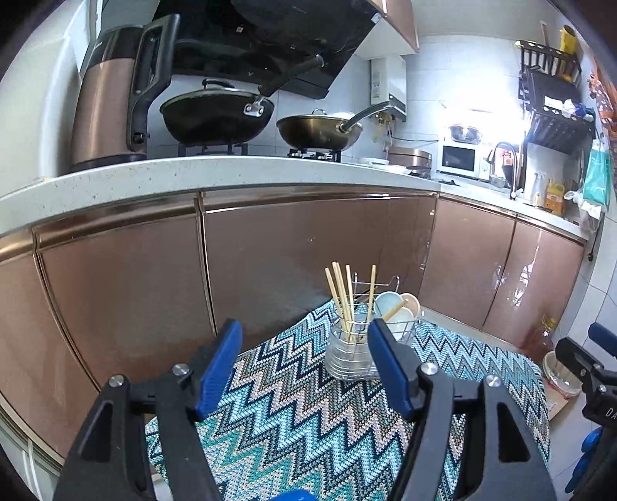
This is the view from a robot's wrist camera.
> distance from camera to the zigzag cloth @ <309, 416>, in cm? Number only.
29.1
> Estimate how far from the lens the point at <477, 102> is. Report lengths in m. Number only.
1.076
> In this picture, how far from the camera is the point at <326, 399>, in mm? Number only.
324
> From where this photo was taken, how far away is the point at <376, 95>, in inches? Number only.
49.6
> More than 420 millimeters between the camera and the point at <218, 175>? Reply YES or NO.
NO.
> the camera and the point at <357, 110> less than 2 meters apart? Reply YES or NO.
YES.
